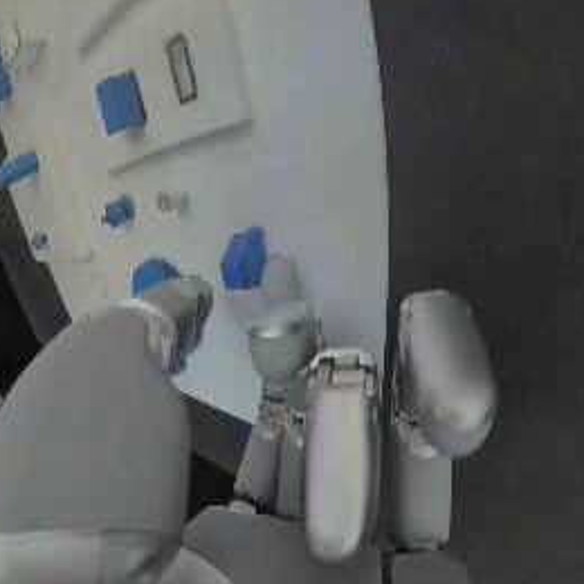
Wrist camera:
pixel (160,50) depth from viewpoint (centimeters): 11.5
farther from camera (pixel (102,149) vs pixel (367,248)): pixel (102,149)
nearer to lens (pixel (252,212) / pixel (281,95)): pixel (281,95)
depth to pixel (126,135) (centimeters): 14.6
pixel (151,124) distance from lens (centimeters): 13.6
